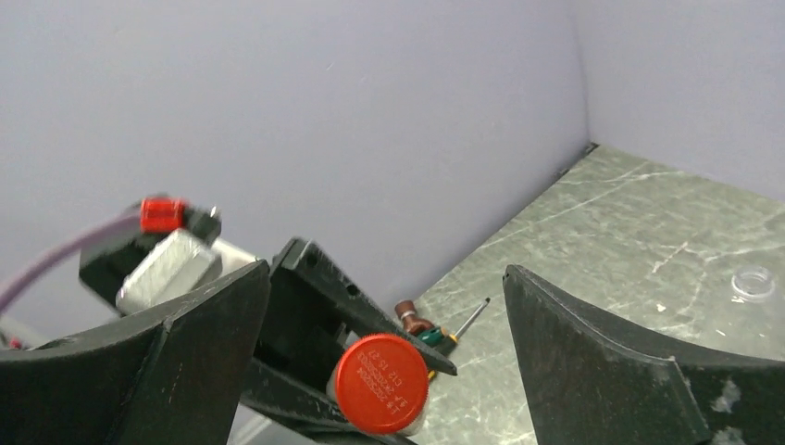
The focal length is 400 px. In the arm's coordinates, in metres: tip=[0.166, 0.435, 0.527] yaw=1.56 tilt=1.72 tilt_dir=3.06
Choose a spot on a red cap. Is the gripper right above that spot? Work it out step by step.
Red cap: at (382, 371)
Spot straight below the gripper: below the image
Error right in the image ≈ -0.023 m
Error up in the image ≈ -0.012 m (as if seen from straight overhead; perspective puts the point's pixel above the landing spot)
Image right, in the arm's axes = (cos(yaw), sin(yaw)) = (cos(1.56), sin(1.56)) = (0.011, 1.000)
Image up, in the arm's axes = (-sin(yaw), cos(yaw)) = (-1.000, 0.011)
Move = error right * image right + error up * image up = -0.023 * (0.011, 1.000) + (-0.012) * (-1.000, 0.011) = (0.012, -0.023) m
Goal = tip + move = (0.166, 0.435) + (0.012, -0.023) = (0.178, 0.412) m
Length of the move = sqrt(0.012^2 + (-0.023)^2) = 0.026 m
Lined up (within 0.02 m)? 0.026 >= 0.02, so no
